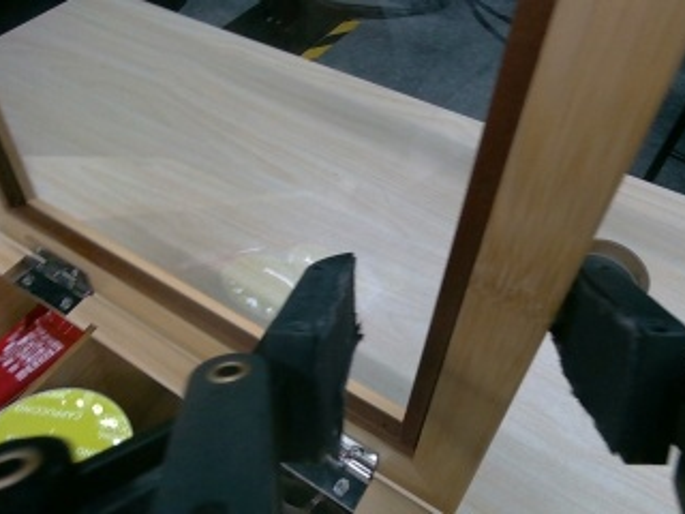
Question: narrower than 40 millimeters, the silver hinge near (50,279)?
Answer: Yep

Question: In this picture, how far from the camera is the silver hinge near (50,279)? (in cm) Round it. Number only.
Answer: 19

